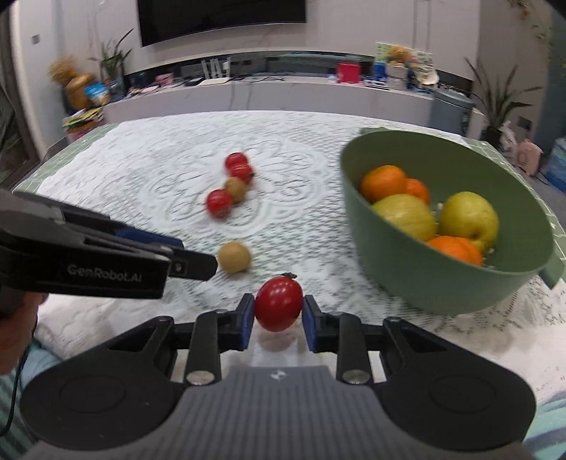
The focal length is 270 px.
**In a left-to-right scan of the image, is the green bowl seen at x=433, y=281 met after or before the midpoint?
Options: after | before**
after

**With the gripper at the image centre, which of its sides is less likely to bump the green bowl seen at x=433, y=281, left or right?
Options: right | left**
left

